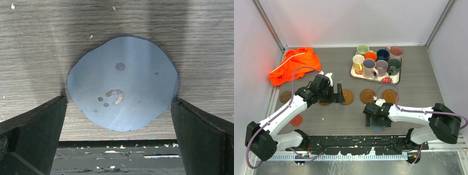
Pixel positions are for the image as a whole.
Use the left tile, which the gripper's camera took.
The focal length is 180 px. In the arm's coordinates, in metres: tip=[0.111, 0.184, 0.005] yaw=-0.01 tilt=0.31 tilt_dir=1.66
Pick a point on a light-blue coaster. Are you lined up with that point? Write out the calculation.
Light-blue coaster: pixel (123, 83)
Going straight down, the gripper lands at: (117, 100)
Gap right in the image ≈ 0.005 m
Gap up in the image ≈ 0.019 m
Image right, in the arm's axes = (cos(yaw), sin(yaw)) = (cos(-0.01), sin(-0.01)) = (1.000, -0.010)
Image up, in the arm's axes = (-sin(yaw), cos(yaw)) = (0.010, 1.000)
Move = gap right · image right + gap up · image up = 0.005 · (1.000, -0.010) + 0.019 · (0.010, 1.000) = (0.005, 0.019) m
Target = tip + move = (0.111, 0.184) + (0.005, 0.019) = (0.116, 0.203) m
Distance to move = √(0.005² + 0.019²) = 0.01965 m
Lined up (within 0.02 m)? 0.01965 < 0.02, so yes
